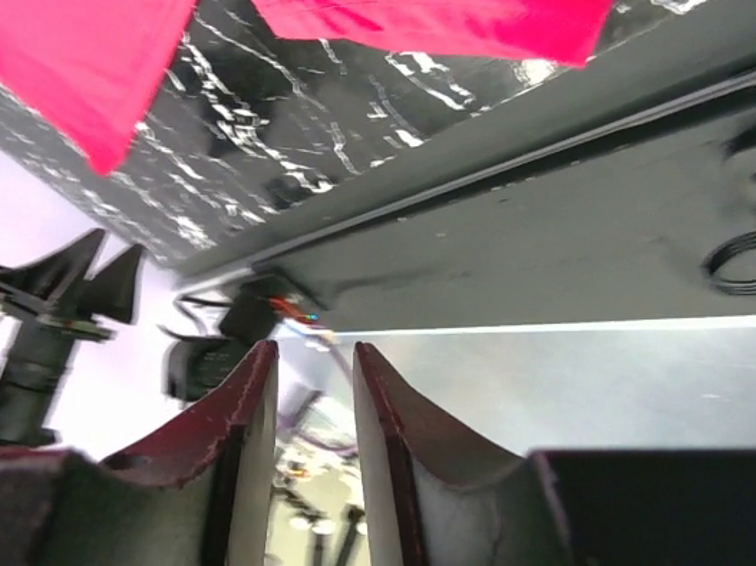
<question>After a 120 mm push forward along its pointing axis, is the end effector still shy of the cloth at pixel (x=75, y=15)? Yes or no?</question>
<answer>yes</answer>
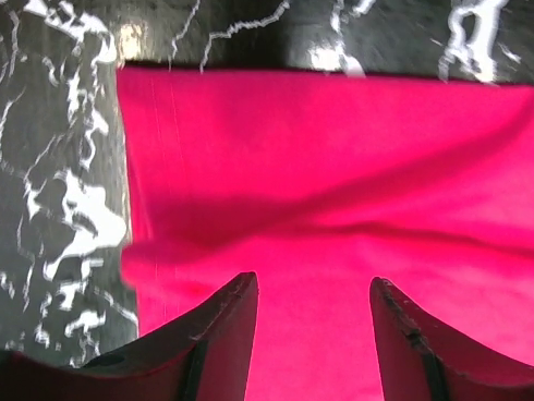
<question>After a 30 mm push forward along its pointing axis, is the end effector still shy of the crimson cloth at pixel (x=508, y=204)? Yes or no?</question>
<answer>yes</answer>
